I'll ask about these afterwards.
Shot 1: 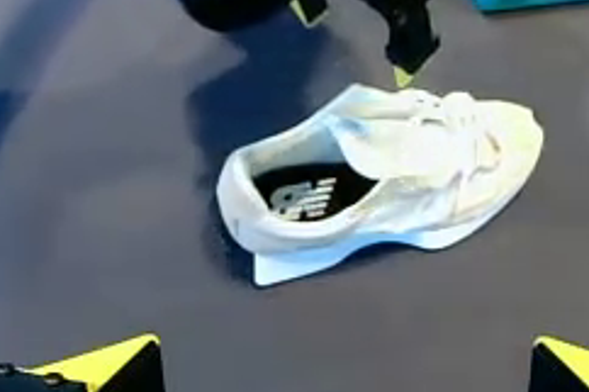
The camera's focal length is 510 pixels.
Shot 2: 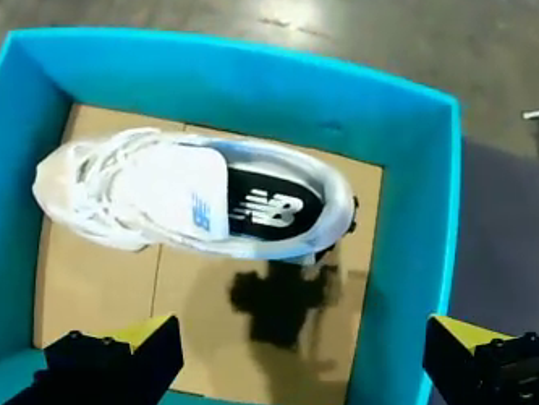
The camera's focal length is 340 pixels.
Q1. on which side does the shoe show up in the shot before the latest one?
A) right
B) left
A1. A

